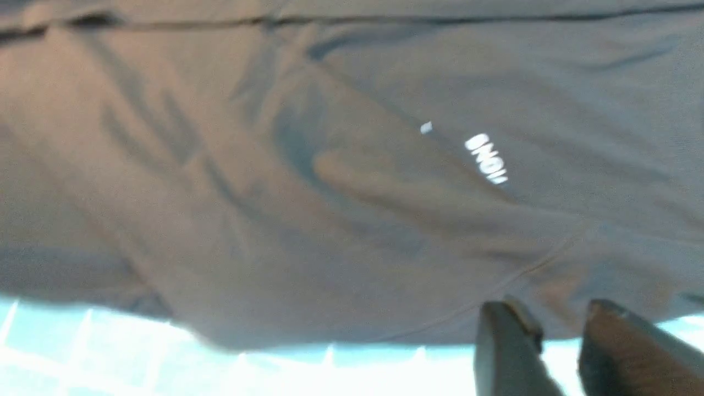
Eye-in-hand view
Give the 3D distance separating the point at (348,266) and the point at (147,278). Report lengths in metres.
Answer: 0.12
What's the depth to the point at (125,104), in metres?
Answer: 0.32
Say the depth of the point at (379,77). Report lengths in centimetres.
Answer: 31
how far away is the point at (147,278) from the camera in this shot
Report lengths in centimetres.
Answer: 29
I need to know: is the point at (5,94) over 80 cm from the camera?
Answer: no
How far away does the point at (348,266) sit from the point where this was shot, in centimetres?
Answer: 28
